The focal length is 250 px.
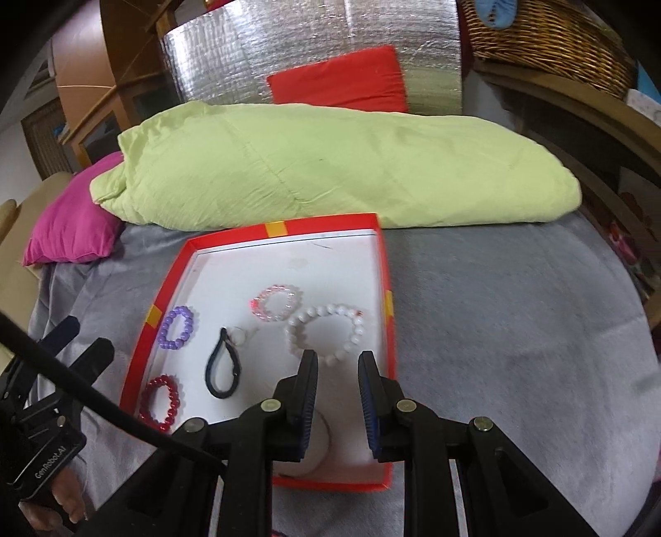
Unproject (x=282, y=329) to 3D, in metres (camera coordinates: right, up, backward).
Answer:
(-0.049, -0.036, -0.232)

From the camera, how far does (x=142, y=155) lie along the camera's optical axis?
0.986 ft

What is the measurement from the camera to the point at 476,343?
0.648ft

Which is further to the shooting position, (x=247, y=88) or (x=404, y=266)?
(x=247, y=88)

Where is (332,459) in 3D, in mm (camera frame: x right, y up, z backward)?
(-1, -121, -154)

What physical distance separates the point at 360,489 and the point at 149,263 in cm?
47.1

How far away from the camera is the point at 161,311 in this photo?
10.31 inches

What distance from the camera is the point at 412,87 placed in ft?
1.877

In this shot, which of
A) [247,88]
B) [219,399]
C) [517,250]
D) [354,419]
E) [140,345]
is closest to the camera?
[354,419]

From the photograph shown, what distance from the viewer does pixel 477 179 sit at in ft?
0.797

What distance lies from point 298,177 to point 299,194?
0.071ft

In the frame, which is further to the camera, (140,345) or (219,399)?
(140,345)

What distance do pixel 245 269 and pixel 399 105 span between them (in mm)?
636

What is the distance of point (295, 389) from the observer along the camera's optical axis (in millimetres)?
89

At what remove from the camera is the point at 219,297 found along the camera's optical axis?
273 millimetres

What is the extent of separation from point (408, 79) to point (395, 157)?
605 mm

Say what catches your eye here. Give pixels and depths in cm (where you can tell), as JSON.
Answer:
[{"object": "white bead bracelet", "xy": [326, 333]}, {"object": "pink bracelet", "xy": [276, 304]}, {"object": "thin dark ring", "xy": [326, 442]}, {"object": "shallow red box", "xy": [331, 225], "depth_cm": 29.5}, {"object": "red bead bracelet", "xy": [160, 403]}, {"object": "purple bead bracelet", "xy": [177, 327]}]

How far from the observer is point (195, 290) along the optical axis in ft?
0.950
